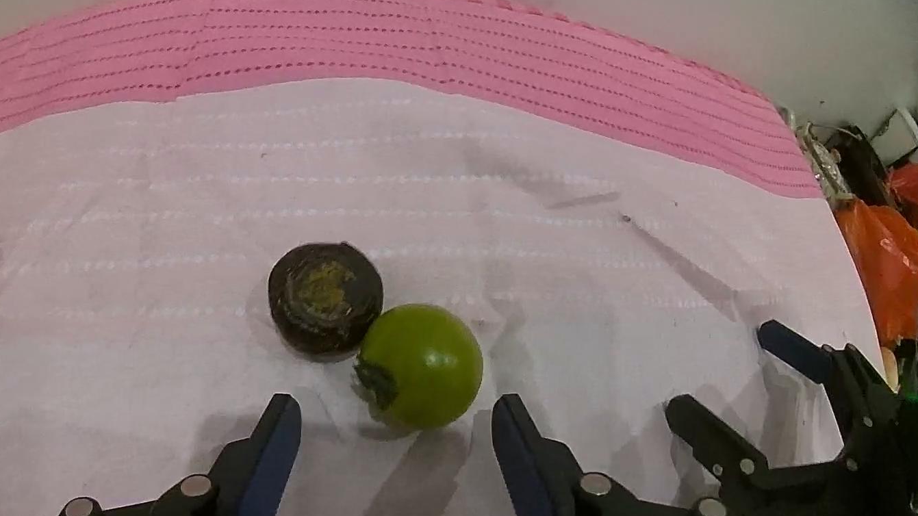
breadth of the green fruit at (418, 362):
3.3 centimeters
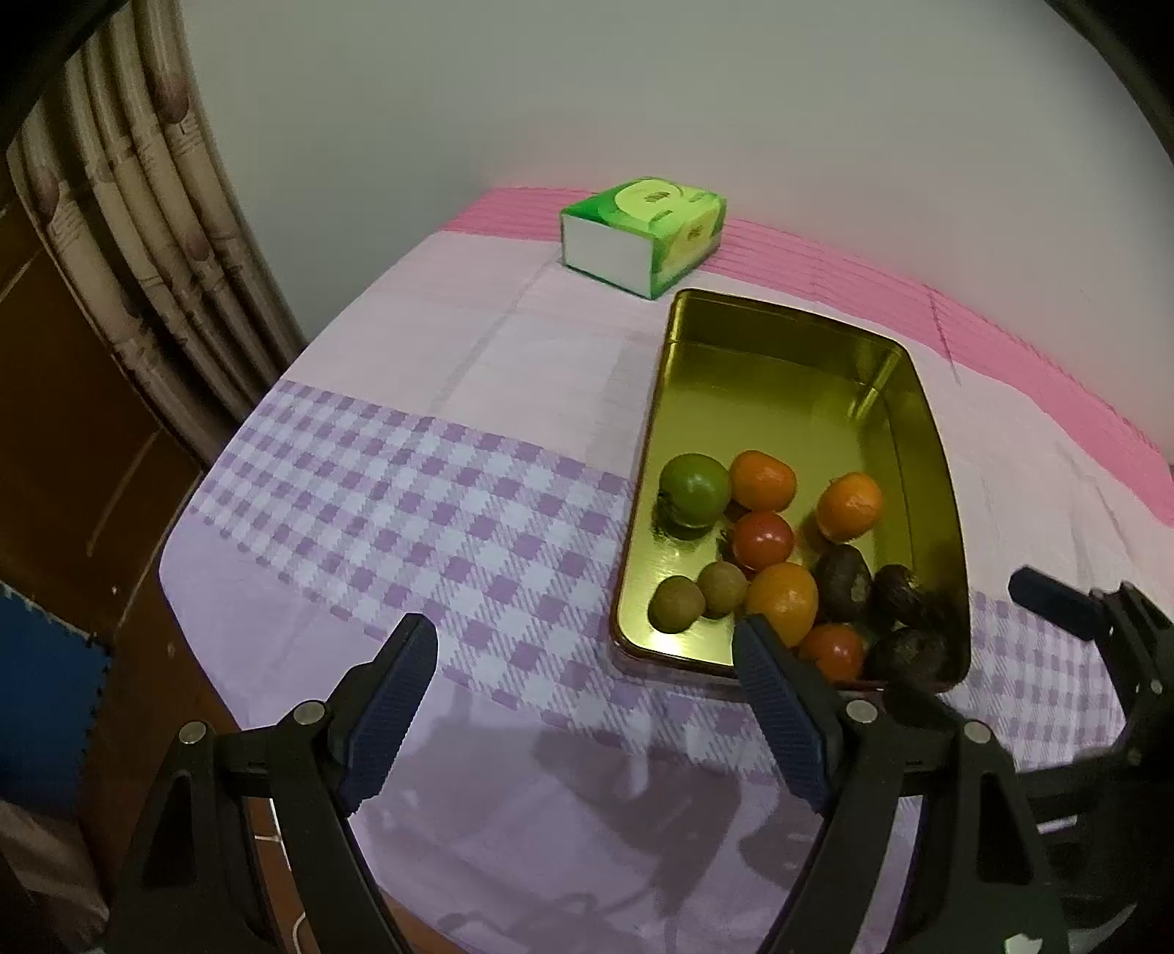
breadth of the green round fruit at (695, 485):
3.5 centimeters
